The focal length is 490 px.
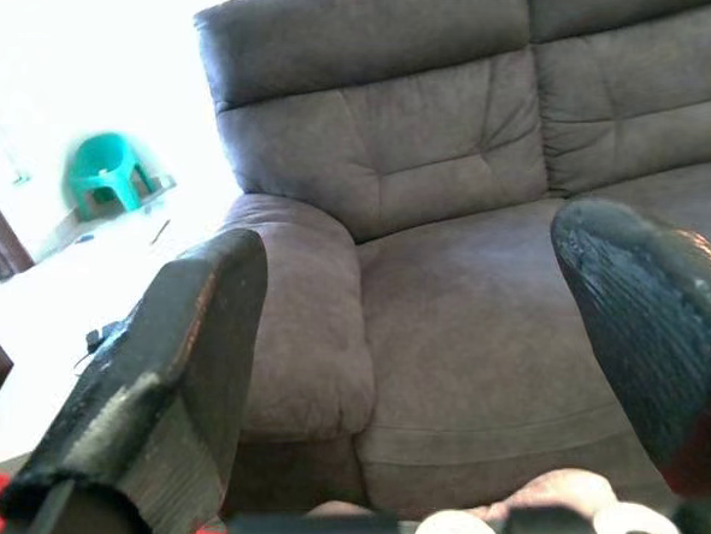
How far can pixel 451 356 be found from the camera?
64.7 centimetres

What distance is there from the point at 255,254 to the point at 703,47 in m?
1.173

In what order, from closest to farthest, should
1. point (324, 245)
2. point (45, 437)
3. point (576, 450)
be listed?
point (45, 437)
point (576, 450)
point (324, 245)

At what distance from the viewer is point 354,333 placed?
25.54 inches

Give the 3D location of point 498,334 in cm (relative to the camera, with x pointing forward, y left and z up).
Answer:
(65.5, -19.4, -9.1)

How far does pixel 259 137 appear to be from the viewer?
0.952m

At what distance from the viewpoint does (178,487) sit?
71 millimetres

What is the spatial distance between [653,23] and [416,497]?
0.983 metres

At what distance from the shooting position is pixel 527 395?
23.82 inches

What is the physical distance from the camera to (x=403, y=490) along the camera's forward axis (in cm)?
62.0

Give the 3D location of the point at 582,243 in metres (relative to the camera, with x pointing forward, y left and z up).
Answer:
(0.087, -0.042, 0.004)

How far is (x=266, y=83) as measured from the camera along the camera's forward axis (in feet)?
3.065

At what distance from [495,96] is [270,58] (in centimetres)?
45.2

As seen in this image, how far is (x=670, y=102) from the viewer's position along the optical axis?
0.943 metres

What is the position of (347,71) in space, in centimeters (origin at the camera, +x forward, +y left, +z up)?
(93.2, 1.6, 38.5)

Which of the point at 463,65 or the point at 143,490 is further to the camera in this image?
the point at 463,65

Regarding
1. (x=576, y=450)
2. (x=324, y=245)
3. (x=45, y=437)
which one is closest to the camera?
(x=45, y=437)

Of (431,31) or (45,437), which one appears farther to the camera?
(431,31)

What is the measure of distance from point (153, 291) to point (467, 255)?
77.9 centimetres

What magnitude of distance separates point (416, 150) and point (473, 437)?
0.567 m

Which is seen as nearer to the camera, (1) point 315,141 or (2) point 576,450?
(2) point 576,450

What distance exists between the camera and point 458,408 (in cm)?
60.8
